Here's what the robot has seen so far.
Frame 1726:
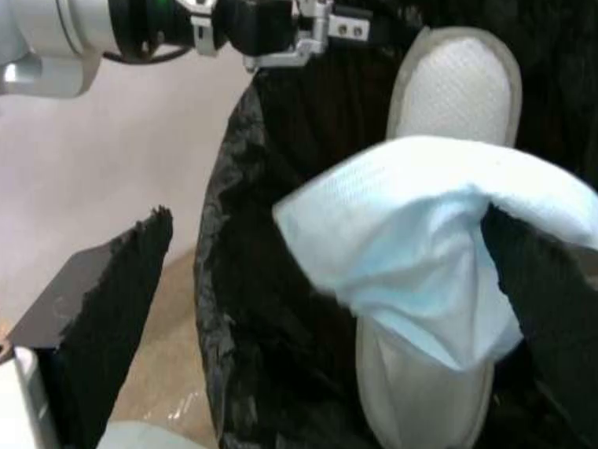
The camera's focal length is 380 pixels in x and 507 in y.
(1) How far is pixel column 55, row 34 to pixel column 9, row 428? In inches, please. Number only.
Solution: 11.7
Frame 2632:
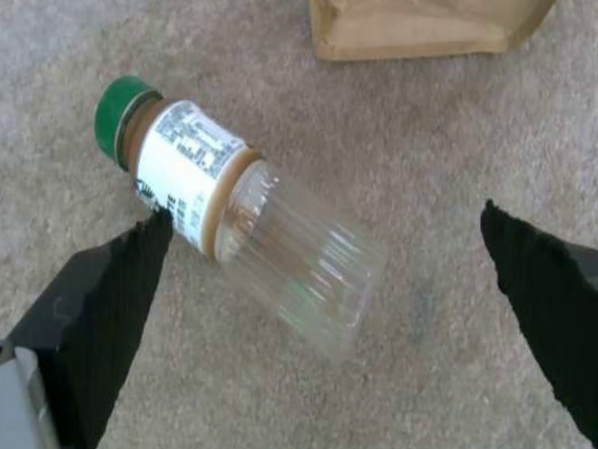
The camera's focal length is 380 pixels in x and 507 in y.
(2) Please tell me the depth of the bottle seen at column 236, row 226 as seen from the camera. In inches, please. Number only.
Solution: 7.4
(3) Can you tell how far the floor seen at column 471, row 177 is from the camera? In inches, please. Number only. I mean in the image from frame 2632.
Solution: 9.3
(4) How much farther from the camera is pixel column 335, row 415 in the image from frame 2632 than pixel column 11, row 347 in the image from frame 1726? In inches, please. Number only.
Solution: 5.3
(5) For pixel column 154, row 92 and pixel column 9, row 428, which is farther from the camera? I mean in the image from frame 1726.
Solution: pixel column 154, row 92
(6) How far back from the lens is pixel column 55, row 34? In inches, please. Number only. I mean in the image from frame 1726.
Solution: 11.4
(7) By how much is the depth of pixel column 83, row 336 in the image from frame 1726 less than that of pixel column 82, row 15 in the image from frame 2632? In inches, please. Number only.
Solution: 8.0
